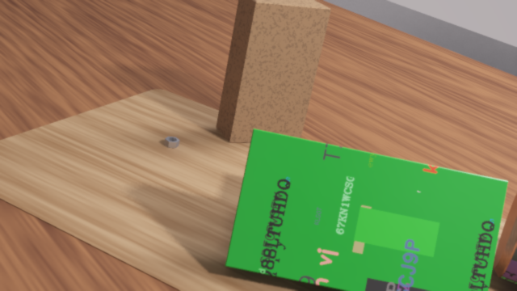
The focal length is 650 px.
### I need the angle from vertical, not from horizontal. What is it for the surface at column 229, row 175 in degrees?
90

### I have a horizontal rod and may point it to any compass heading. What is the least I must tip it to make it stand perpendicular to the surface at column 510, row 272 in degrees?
31

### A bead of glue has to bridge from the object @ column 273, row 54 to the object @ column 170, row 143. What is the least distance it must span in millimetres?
43

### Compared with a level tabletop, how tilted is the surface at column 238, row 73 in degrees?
89

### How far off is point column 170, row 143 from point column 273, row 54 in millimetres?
102

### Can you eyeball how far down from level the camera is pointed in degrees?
23

